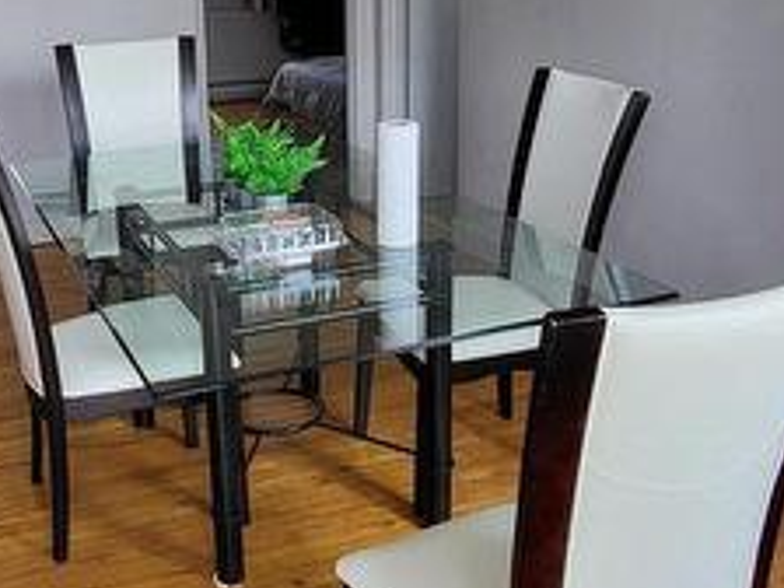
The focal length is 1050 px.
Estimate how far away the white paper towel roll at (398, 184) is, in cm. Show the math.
Edges: (398, 118), (398, 250)
Actual span: about 28.1 cm
Apparent span = 250 - 118 = 132 px
Depth = focal length * actual span / apparent span = 1050 * 28.1 / 132 = 223.5 cm
